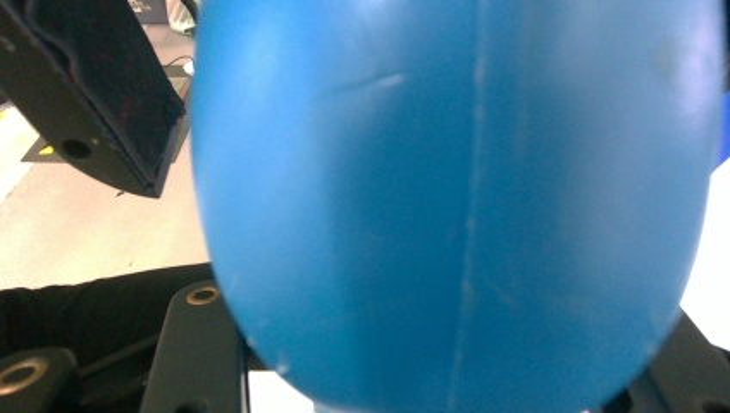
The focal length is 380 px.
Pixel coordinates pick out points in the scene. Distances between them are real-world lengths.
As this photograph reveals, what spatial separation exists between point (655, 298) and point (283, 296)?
0.060 m

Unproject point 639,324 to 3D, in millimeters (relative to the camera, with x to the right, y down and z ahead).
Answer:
(45, 19, 61)

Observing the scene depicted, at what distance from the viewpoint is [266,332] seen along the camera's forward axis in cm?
6.6

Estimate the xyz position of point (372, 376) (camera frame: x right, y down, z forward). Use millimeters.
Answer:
(1, 28, 61)

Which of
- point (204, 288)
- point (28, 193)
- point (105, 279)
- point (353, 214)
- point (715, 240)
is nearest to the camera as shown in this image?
point (353, 214)

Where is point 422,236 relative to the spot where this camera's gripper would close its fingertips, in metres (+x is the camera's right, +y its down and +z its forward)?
(-0.001, -0.002, -0.061)

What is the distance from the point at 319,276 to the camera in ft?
0.185

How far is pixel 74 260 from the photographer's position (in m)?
1.158

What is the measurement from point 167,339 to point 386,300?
4.8 cm

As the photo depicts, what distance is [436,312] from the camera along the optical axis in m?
0.056

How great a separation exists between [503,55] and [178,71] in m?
2.054

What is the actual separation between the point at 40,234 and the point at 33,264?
4.57 inches

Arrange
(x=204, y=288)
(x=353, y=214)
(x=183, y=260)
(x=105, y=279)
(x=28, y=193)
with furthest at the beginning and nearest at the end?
(x=28, y=193), (x=183, y=260), (x=105, y=279), (x=204, y=288), (x=353, y=214)

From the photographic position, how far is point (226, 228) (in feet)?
0.200

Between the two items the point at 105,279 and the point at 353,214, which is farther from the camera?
the point at 105,279

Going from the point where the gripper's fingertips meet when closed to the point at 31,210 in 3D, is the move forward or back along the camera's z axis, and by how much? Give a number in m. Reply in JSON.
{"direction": "forward", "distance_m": 1.185}

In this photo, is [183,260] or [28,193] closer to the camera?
[183,260]

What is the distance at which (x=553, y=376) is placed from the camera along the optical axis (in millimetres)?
61

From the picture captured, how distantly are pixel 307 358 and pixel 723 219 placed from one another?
41.9 cm

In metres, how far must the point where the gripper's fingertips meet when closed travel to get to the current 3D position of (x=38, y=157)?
1.886

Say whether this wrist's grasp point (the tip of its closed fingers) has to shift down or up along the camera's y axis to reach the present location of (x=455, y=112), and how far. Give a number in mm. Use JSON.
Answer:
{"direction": "up", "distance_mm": 18}

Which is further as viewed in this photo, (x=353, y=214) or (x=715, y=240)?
(x=715, y=240)

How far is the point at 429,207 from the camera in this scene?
5.1 centimetres

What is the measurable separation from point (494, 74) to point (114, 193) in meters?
1.569

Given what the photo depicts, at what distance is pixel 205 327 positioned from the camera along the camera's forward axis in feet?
0.257

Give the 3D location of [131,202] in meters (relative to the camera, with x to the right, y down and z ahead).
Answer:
(-0.809, -0.013, 1.294)

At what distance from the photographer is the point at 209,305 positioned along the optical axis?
0.085 metres
